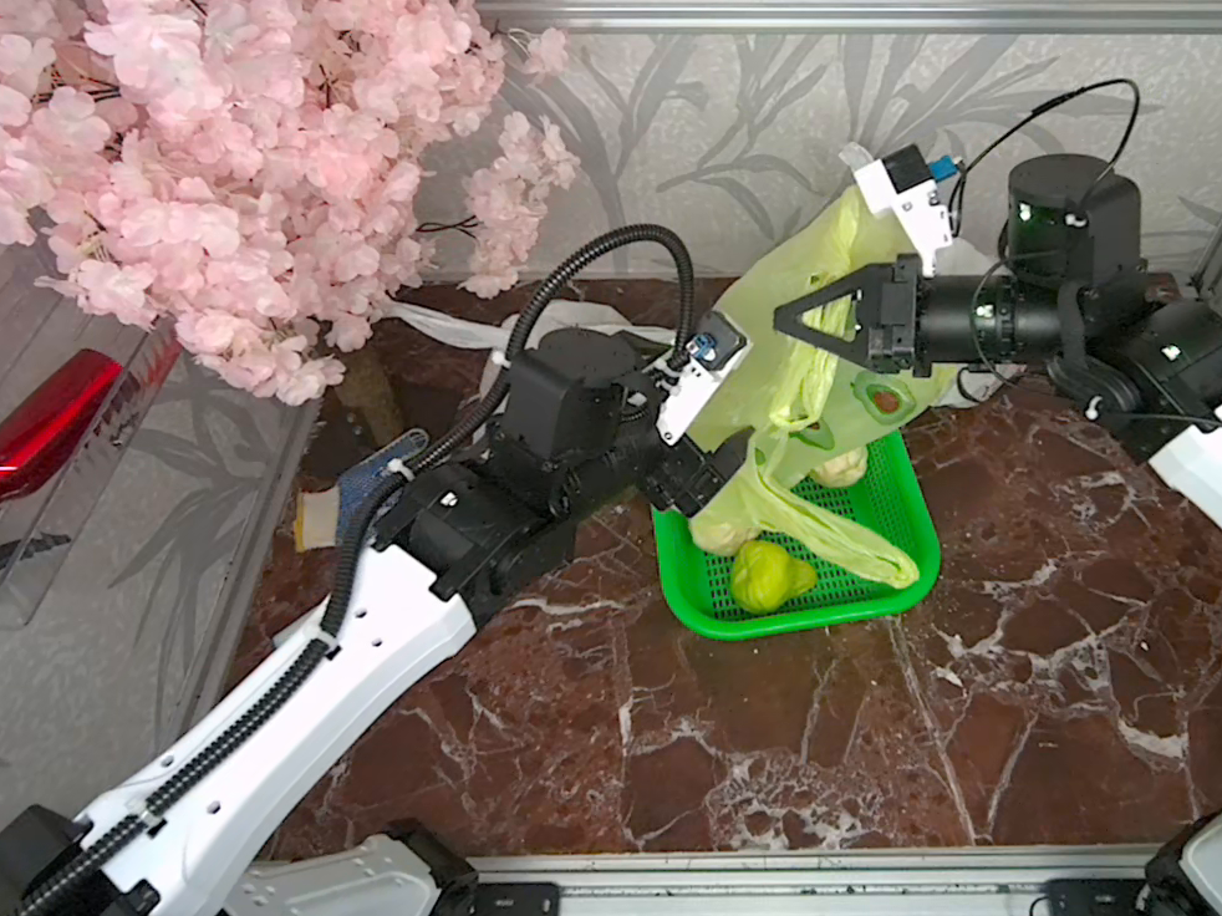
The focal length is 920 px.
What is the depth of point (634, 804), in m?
0.819
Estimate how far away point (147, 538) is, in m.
0.891
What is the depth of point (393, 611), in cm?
46.7
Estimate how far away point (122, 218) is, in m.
0.587
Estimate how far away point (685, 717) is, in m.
0.869
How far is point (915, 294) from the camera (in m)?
0.553
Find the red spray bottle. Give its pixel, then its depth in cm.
(40, 428), 64.0 cm
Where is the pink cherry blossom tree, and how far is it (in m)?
(207, 97), 0.547 m
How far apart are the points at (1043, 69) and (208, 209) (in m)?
0.863
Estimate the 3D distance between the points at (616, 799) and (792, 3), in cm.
80.6
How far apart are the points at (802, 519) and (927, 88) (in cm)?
57.4
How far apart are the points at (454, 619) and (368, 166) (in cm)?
41.0
